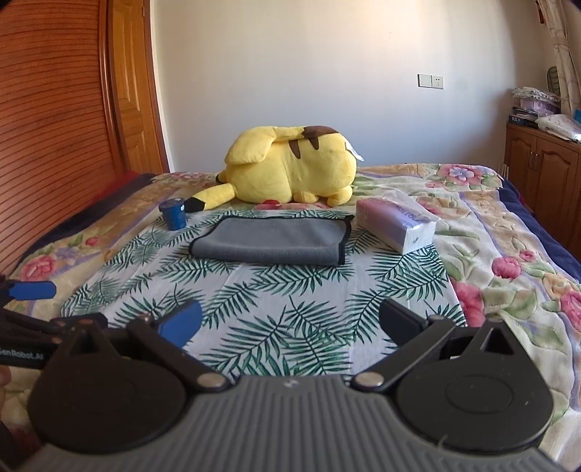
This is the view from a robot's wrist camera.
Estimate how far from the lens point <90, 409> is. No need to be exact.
4 cm.
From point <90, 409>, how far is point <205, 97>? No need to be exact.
199 cm.
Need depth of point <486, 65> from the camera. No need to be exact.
110 cm.
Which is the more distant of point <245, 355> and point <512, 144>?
Point <512, 144>.
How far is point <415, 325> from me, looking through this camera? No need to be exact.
9 cm.
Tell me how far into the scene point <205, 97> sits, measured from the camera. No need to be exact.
164 cm.
